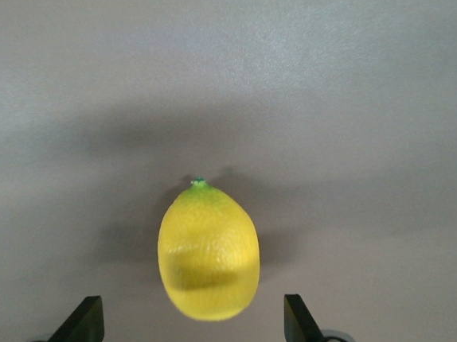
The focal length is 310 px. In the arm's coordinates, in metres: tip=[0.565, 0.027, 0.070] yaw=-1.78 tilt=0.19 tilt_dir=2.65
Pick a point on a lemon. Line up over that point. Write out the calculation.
Lemon: pixel (208, 254)
Going straight down, the gripper lands at: (196, 285)
Gap right in the picture ≈ 0.007 m
Gap up in the picture ≈ 0.018 m
Picture right, in the arm's axes = (cos(yaw), sin(yaw)) = (cos(-1.78), sin(-1.78)) = (-0.208, -0.978)
Picture up, in the arm's axes = (-sin(yaw), cos(yaw)) = (0.978, -0.208)
Move = gap right × picture right + gap up × picture up = 0.007 × (-0.208, -0.978) + 0.018 × (0.978, -0.208) = (0.016, -0.011) m
Goal = tip + move = (0.565, 0.027) + (0.016, -0.011) = (0.581, 0.016) m
Length of the move = √(0.016² + (-0.011)²) = 0.019 m
Lined up already (within 0.02 m)? 0.019 < 0.02, so yes
